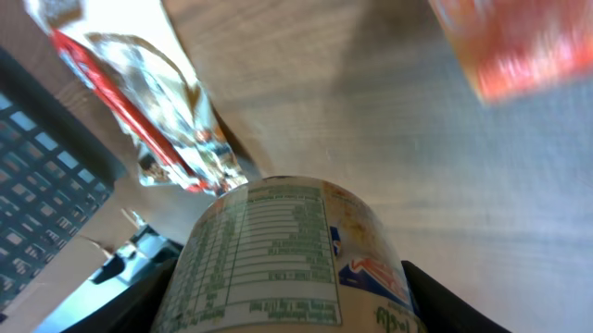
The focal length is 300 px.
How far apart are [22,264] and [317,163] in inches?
18.09

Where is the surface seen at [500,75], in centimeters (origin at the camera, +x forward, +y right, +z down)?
(11.1, 7.7, -3.3)

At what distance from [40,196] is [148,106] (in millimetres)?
323

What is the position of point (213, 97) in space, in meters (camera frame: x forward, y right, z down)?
(0.221, -0.059, -0.050)

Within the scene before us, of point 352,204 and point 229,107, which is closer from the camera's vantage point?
point 352,204

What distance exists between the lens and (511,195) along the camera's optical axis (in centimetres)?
14.4

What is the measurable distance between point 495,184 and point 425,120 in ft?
0.15

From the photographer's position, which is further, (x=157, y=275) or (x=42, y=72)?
(x=42, y=72)

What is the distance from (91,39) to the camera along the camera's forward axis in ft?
0.66

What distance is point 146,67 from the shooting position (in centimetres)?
20.4

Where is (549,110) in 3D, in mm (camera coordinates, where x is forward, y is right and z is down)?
(110, 95, -20)

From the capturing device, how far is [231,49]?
0.18 m

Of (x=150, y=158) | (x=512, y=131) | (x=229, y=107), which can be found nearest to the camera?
(x=512, y=131)

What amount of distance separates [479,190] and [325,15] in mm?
115

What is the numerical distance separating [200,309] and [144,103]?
0.672ft

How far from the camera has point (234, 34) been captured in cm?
16.8

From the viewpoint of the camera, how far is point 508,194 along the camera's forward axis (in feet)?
0.47

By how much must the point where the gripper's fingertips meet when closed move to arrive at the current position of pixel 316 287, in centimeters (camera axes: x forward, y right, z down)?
(-3.4, 0.5, -1.0)

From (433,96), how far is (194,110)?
0.538 feet

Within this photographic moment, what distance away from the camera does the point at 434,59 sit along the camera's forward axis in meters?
0.12

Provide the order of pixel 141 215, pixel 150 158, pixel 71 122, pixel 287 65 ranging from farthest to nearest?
pixel 141 215 > pixel 71 122 > pixel 150 158 > pixel 287 65

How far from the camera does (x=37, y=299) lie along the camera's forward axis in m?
0.72

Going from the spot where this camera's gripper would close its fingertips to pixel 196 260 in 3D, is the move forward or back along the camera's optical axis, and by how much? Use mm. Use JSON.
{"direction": "back", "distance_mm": 22}

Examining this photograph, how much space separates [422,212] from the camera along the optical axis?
18.7cm

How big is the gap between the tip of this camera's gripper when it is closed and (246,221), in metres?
0.03

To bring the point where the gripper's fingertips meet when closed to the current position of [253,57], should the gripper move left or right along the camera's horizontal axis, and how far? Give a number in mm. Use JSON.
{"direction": "left", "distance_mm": 23}

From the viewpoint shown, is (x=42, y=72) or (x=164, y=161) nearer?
(x=164, y=161)
